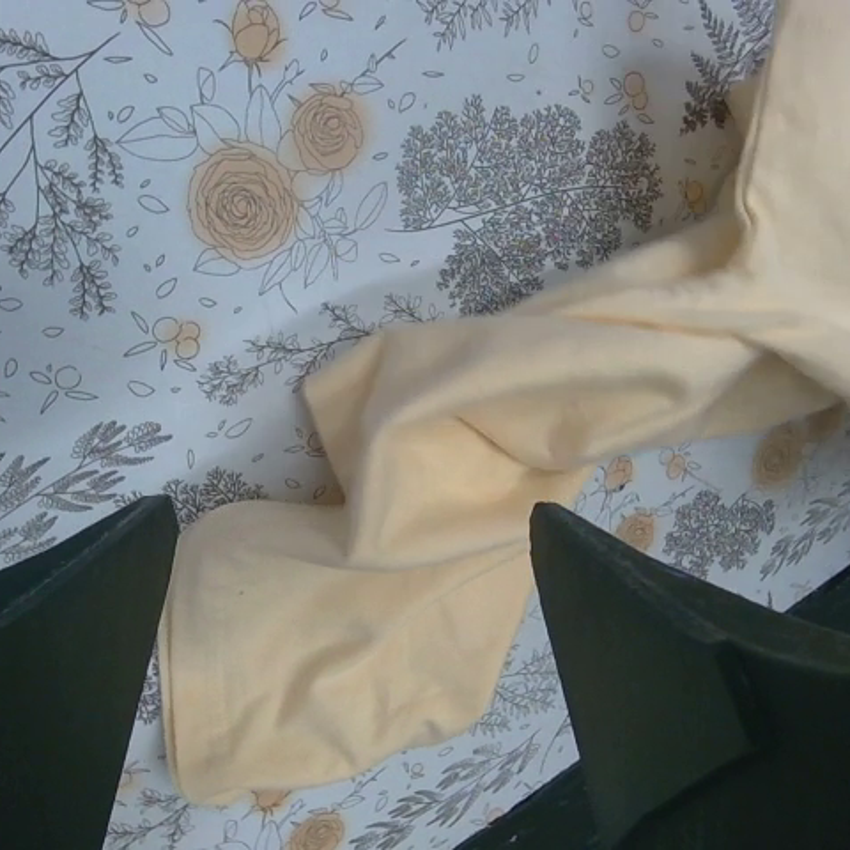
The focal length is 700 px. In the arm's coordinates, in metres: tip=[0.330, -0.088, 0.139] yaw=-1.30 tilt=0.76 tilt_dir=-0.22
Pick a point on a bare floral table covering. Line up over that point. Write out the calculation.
Bare floral table covering: pixel (100, 222)
Spot straight below the gripper: (221, 412)
Gap right in the image: about -0.039 m
Gap up in the image: about 0.067 m
Image right, in the arm's axes = (cos(yaw), sin(yaw)) = (cos(-1.30), sin(-1.30)) = (0.267, -0.964)
Image up, in the arm's axes = (-sin(yaw), cos(yaw)) = (0.964, 0.267)
Move = gap right * image right + gap up * image up = -0.039 * (0.267, -0.964) + 0.067 * (0.964, 0.267) = (0.054, 0.055) m
Goal = tip + move = (0.330, -0.088) + (0.054, 0.055) = (0.384, -0.033) m
Length of the move = sqrt(0.054^2 + 0.055^2) = 0.077 m
Lined up to begin with (within 0.02 m)? 0.077 >= 0.02, so no
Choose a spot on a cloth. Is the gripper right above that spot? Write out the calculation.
Cloth: pixel (788, 309)
Spot straight below the gripper: (221, 412)
Gap right in the image: about 0.192 m
Gap up in the image: about 0.038 m
Image right, in the arm's axes = (cos(yaw), sin(yaw)) = (cos(-1.30), sin(-1.30)) = (0.267, -0.964)
Image up, in the arm's axes = (-sin(yaw), cos(yaw)) = (0.964, 0.267)
Move = gap right * image right + gap up * image up = 0.192 * (0.267, -0.964) + 0.038 * (0.964, 0.267) = (0.088, -0.175) m
Goal = tip + move = (0.330, -0.088) + (0.088, -0.175) = (0.418, -0.263) m
Length of the move = sqrt(0.088^2 + (-0.175)^2) = 0.196 m
Lined up (within 0.02 m)? 0.196 >= 0.02, so no
